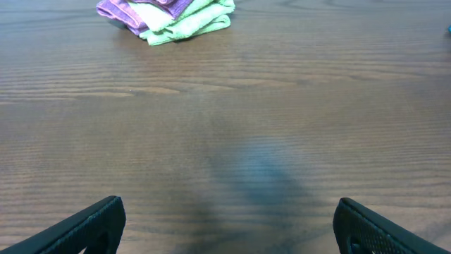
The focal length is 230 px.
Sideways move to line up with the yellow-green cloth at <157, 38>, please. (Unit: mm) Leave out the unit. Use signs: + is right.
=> -113
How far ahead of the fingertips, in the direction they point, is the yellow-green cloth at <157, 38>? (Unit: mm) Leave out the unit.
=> 325
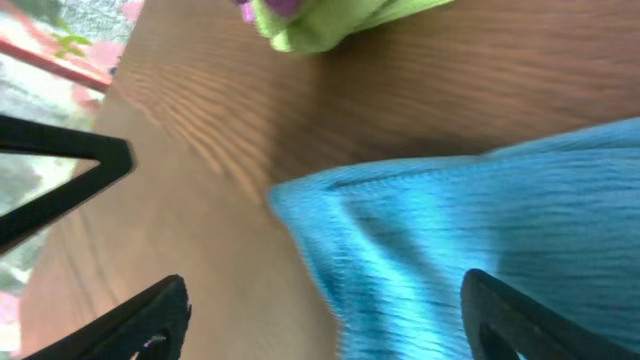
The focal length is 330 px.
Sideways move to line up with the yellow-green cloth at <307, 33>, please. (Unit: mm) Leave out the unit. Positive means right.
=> -7
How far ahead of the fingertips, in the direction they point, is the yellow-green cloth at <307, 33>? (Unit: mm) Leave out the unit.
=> 165
